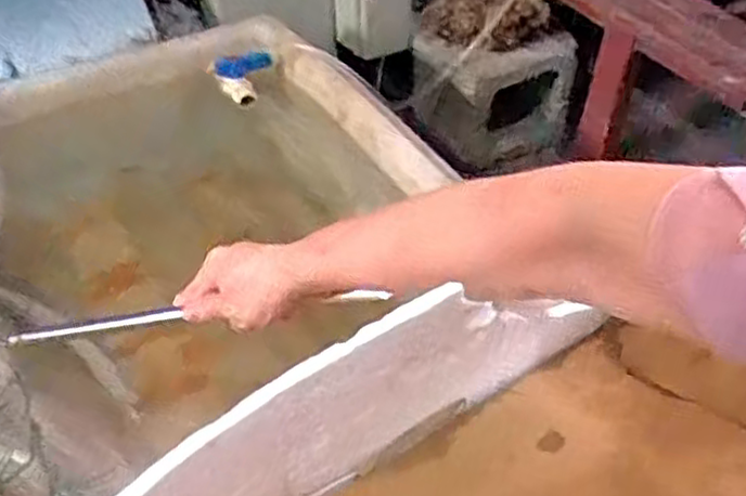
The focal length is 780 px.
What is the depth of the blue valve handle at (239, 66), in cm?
107.6
